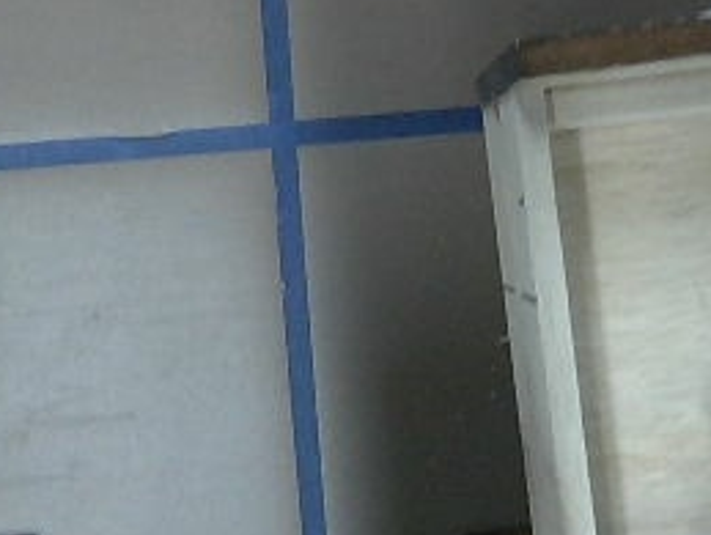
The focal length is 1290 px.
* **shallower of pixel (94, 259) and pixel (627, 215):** Pixel (627, 215)
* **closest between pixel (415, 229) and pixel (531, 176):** Pixel (531, 176)
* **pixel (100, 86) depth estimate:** 19.2in
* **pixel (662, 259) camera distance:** 15.4in
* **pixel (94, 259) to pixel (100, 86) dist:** 2.6in
